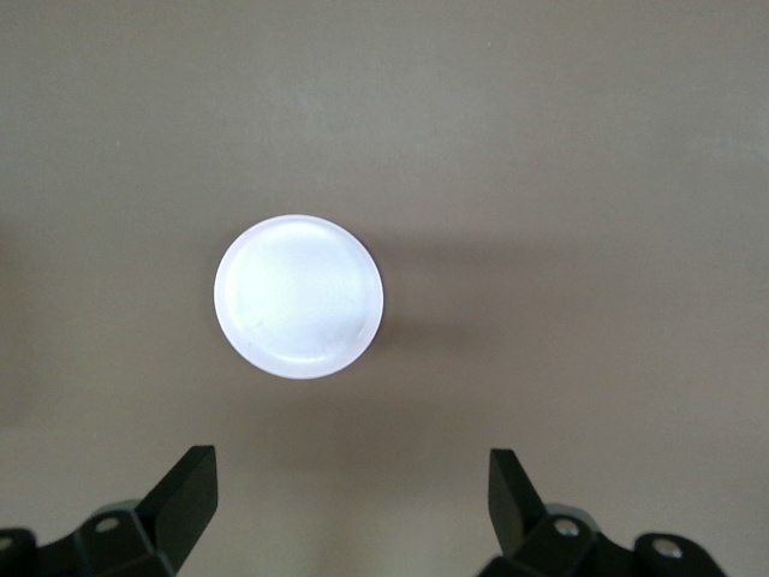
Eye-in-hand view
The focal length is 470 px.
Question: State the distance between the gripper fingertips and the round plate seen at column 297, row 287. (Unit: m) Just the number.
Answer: 0.374

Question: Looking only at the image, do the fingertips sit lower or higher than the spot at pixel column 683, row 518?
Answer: higher

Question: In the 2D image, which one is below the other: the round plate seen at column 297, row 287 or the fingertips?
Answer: the fingertips

